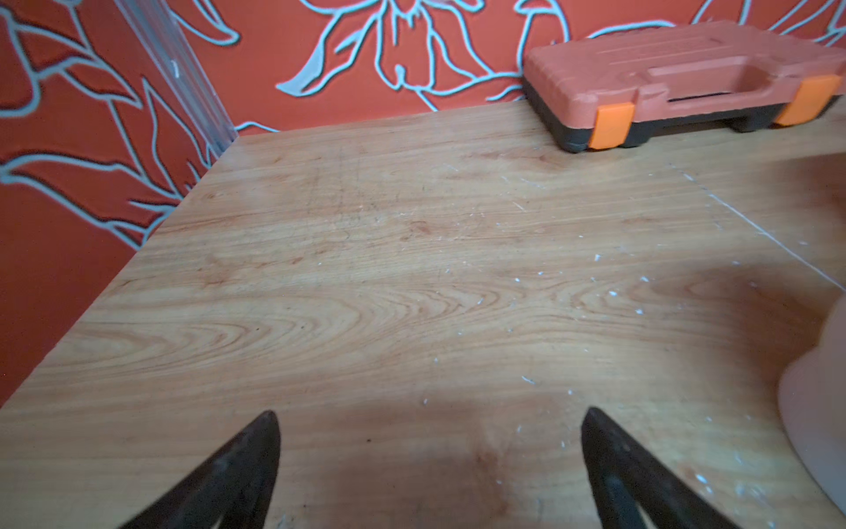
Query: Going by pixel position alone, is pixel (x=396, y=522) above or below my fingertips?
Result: Pixel (x=396, y=522) appears below the fingertips in the image.
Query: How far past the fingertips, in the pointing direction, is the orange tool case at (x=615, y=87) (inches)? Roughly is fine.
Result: That'd be 10in.
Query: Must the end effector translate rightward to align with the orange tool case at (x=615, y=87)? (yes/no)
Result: Yes
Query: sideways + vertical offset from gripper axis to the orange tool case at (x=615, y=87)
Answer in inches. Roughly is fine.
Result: It's 7in to the right and 4in up.
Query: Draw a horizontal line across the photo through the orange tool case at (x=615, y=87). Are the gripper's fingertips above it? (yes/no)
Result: No.
